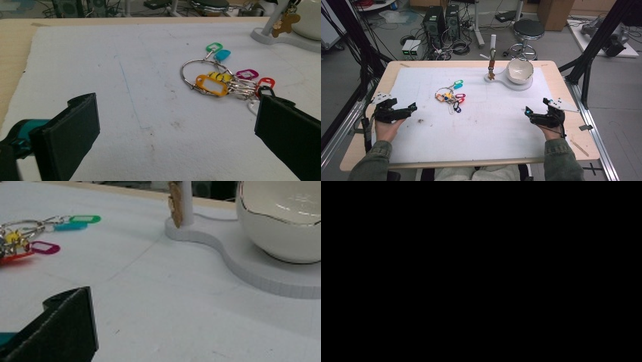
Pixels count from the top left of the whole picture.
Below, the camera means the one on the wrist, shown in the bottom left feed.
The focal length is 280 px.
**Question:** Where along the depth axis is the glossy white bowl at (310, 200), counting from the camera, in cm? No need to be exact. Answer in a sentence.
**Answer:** Relative to the camera, the glossy white bowl at (310, 200) sits at a depth of 30 cm.

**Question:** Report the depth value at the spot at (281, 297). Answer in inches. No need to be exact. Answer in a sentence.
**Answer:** The camera sees the spot at (281, 297) at a depth of 10 in.

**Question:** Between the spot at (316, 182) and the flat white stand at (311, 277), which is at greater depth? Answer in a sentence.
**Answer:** Of the spot at (316, 182) and the flat white stand at (311, 277), the one with the larger depth is the spot at (316, 182).

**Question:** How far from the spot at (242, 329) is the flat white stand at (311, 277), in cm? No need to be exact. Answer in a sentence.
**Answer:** As the crow flies, the flat white stand at (311, 277) to the spot at (242, 329) is 9 cm.

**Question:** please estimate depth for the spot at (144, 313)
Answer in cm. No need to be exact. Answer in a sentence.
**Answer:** The camera is separated from the spot at (144, 313) by 26 cm.

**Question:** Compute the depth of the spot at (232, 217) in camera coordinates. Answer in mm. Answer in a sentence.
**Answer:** The estimated depth of the spot at (232, 217) from the camera is 404 mm.

